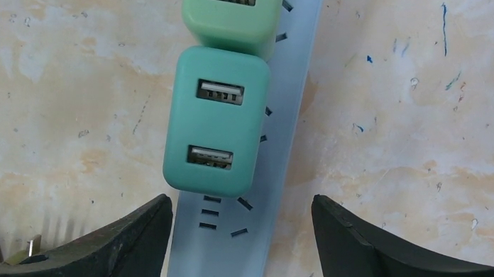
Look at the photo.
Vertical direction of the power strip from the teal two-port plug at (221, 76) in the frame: down
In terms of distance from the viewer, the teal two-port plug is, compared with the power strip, closer.
